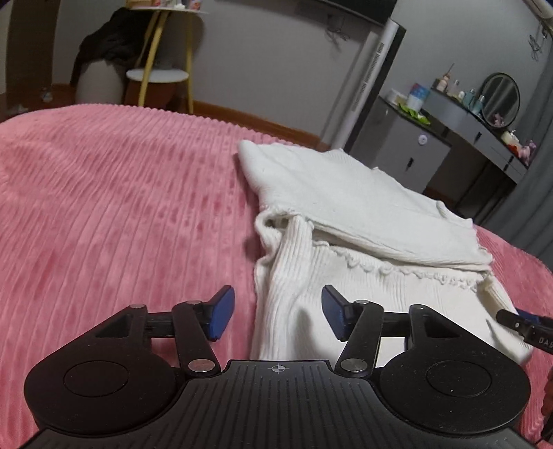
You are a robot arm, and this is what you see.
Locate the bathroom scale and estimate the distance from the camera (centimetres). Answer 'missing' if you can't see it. missing
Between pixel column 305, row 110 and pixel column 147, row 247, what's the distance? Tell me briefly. Around 161.8 cm, point to point.
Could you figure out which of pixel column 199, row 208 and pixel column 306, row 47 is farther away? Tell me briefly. Probably pixel column 306, row 47.
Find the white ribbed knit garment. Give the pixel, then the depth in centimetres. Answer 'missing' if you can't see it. column 363, row 221, 27.6 cm
